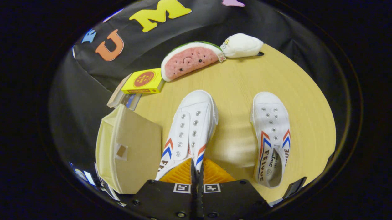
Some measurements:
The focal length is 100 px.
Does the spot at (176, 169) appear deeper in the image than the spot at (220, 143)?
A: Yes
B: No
B
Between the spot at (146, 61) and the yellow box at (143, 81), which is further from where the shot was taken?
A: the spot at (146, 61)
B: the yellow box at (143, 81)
A
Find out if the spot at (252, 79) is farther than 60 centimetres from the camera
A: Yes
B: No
B
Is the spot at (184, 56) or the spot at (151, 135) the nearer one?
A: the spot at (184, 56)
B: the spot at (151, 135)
B
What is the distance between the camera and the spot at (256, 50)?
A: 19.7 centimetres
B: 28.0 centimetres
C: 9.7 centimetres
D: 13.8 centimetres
B
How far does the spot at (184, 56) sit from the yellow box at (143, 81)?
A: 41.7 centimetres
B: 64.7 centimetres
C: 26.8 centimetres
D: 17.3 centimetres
C
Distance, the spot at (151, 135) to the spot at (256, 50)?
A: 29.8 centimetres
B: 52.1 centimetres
B
